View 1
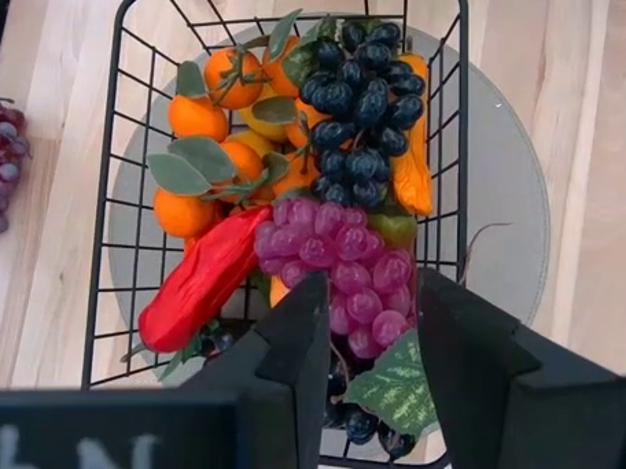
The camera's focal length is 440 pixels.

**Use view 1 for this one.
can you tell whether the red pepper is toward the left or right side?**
Left.

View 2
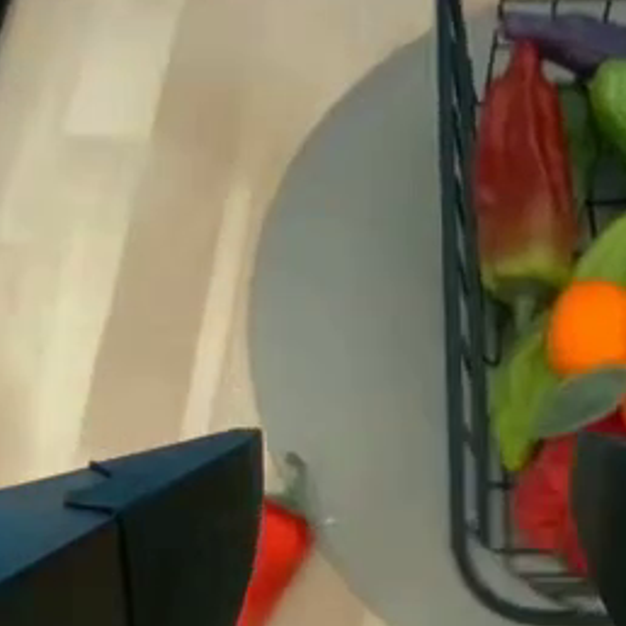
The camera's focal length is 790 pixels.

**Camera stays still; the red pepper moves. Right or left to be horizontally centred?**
Left.

